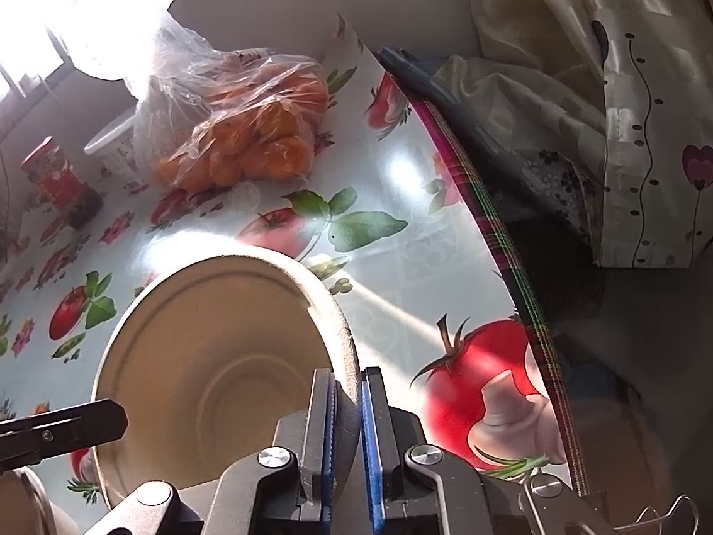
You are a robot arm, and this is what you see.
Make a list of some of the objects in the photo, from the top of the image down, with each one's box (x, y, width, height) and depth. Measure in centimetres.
- clear plastic bag: [128, 16, 201, 177]; 32.2 cm
- orange fruit: [250, 57, 46, 34]; 31.9 cm
- orange fruit: [286, 73, 43, 48]; 30.7 cm
- orange fruit: [205, 77, 49, 31]; 32.7 cm
- orange fruit: [256, 96, 44, 46]; 28.8 cm
- white plastic container: [84, 109, 61, 74]; 39.1 cm
- orange fruit: [207, 109, 52, 46]; 30.1 cm
- orange fruit: [241, 137, 71, 44]; 29.4 cm
- red jar: [21, 137, 81, 91]; 40.0 cm
- orange fruit: [208, 147, 34, 41]; 32.9 cm
- orange fruit: [179, 153, 34, 40]; 34.4 cm
- orange fruit: [154, 154, 31, 34]; 36.1 cm

